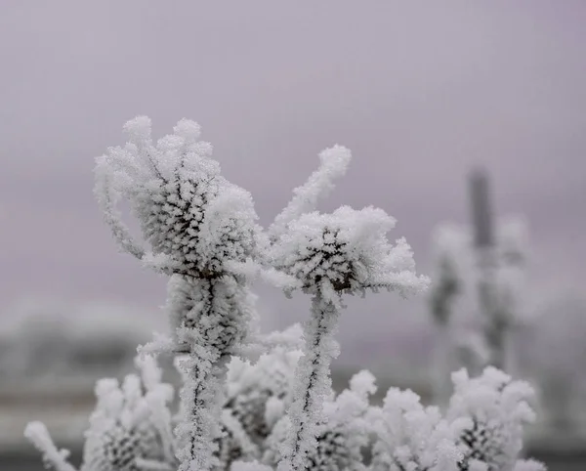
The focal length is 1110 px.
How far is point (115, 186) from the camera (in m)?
0.426
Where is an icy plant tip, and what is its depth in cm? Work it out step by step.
Location: (347, 253)
Endpoints: (276, 243), (427, 278)
Apparent size = √((427 - 276)² + (278 - 243)²) = 155 px
True size ≈ 5.8 cm
Distance = focal length · true size / apparent size = 1110 · 5.8 / 155 = 41.5 cm
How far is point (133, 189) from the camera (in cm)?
42.7
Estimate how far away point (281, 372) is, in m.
0.571
